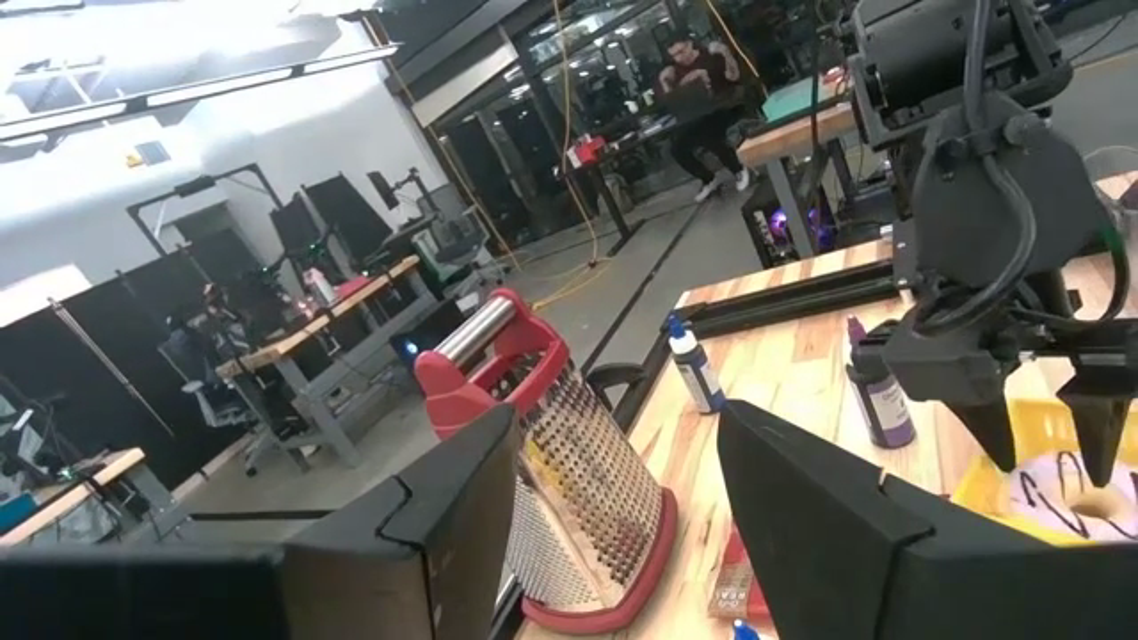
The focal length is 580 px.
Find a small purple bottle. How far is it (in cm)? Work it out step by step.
Pixel: (882, 432)
Opposite edges: (850, 316), (899, 446)
Apparent size = sqrt((899 - 850)^2 + (446 - 316)^2) = 139 px
Physical size ≈ 11.9 cm
Depth = focal length * physical size / apparent size = 580 * 11.9 / 139 = 49.7 cm
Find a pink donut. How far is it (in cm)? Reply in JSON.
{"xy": [1089, 512], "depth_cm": 32.0}
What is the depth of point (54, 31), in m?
3.957
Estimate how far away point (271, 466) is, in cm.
425.5
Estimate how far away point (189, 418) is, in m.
4.126
